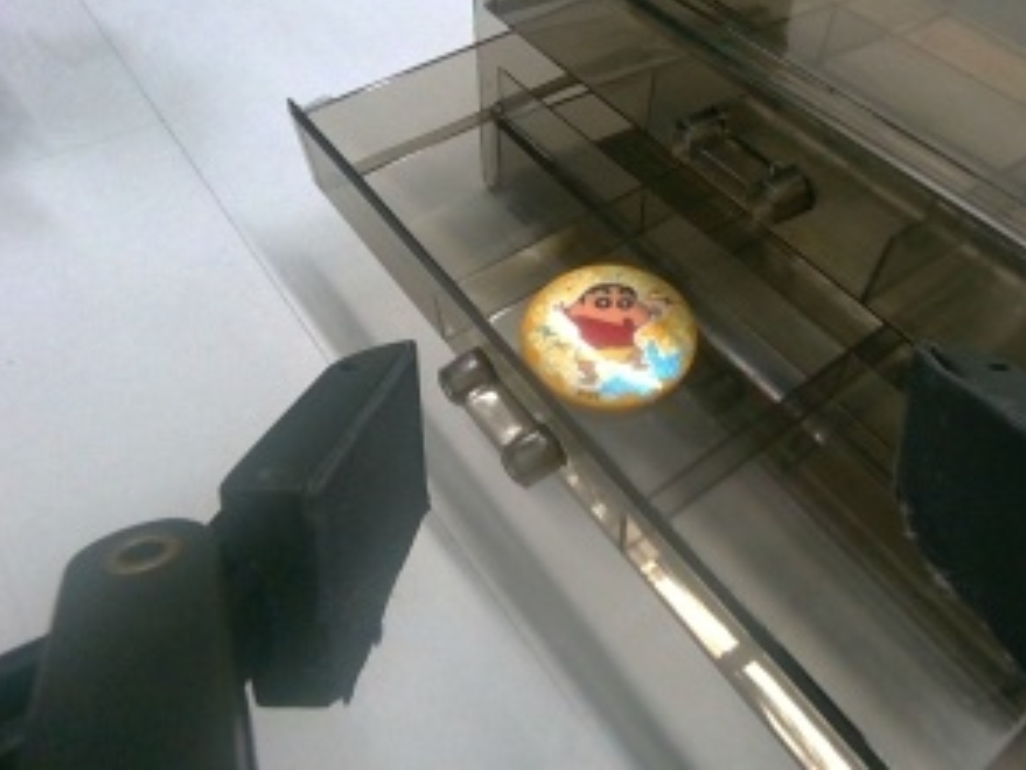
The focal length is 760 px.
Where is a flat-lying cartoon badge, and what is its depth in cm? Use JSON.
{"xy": [607, 320], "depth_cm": 18.9}
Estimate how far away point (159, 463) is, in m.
0.206
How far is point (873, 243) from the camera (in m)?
0.147
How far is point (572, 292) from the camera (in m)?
0.195
